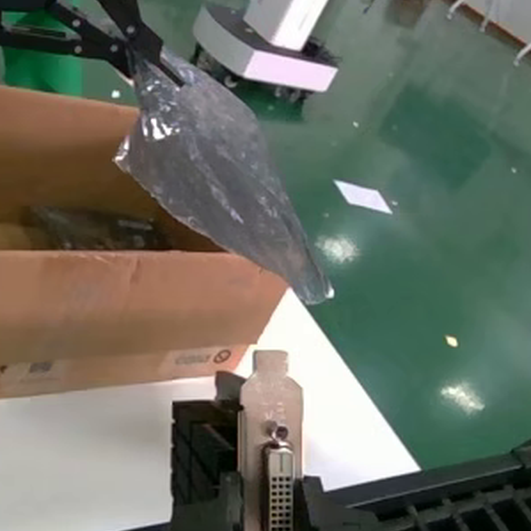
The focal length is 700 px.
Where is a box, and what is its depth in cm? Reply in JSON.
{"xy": [9, 318], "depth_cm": 52.3}
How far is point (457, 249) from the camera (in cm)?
306.5
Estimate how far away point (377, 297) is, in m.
2.47
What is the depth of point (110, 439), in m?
0.60
